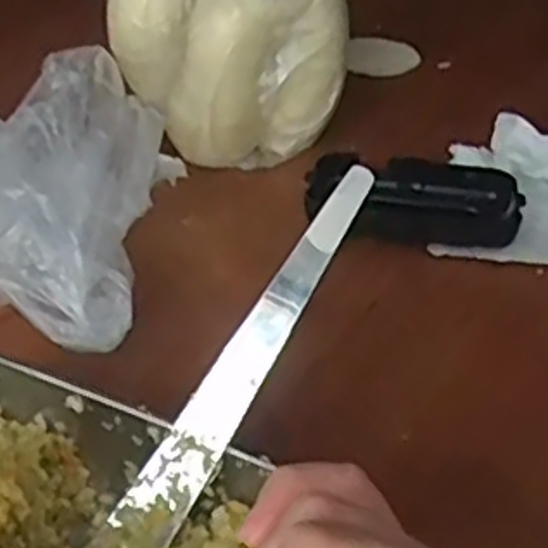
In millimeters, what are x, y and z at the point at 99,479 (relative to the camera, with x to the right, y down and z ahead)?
(-70, 83, 388)

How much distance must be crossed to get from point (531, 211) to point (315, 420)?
0.614ft

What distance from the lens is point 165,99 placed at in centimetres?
57.1

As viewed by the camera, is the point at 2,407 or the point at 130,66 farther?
the point at 130,66

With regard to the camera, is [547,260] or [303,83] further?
[303,83]

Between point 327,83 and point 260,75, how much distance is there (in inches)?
1.70

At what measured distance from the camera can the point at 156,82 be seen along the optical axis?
1.848 feet

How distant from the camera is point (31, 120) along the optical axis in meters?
0.47

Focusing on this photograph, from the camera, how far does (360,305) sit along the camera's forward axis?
0.50 metres

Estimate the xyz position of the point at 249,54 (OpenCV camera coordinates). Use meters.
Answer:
(-0.013, -0.119, 0.523)

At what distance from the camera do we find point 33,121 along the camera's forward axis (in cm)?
46.6

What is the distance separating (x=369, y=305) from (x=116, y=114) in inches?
6.24

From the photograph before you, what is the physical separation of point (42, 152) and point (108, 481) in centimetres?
15.8

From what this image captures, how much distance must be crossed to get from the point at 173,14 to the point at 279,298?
0.24 metres

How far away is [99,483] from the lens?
0.39 meters

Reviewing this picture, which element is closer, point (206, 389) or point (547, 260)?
point (206, 389)

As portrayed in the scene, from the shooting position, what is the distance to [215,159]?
568mm

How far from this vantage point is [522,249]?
50.6 cm

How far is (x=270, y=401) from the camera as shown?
445 mm

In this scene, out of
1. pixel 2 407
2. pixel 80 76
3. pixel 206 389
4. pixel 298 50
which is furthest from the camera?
pixel 298 50

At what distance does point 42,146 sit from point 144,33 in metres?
0.13

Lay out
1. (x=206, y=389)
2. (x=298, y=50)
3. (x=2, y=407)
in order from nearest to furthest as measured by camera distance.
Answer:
(x=206, y=389), (x=2, y=407), (x=298, y=50)

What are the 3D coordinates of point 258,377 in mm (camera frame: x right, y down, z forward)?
(-6, 38, 352)
